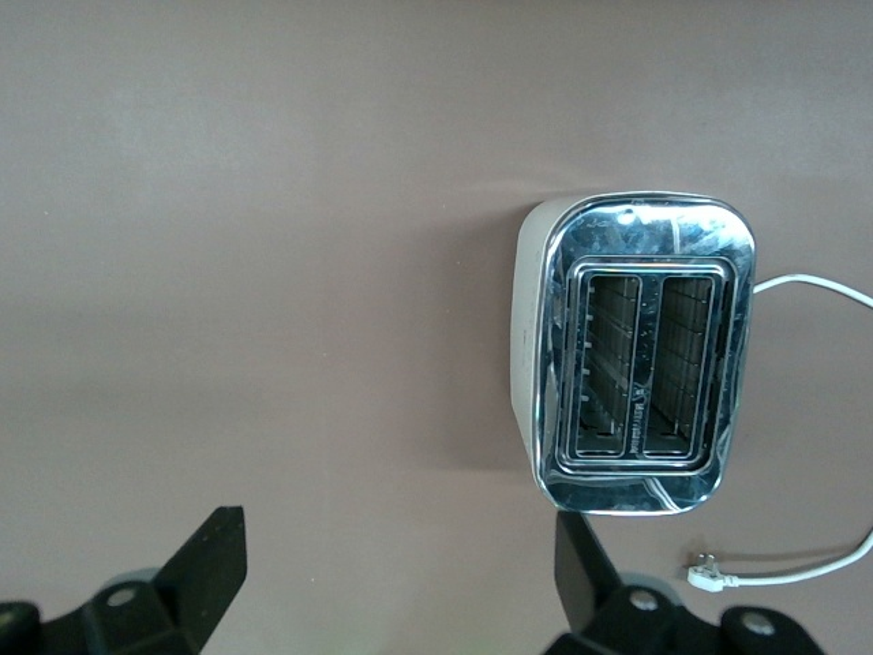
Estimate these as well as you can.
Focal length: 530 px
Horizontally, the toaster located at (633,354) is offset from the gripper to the right.
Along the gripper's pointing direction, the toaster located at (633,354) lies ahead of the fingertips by 0.22 metres.
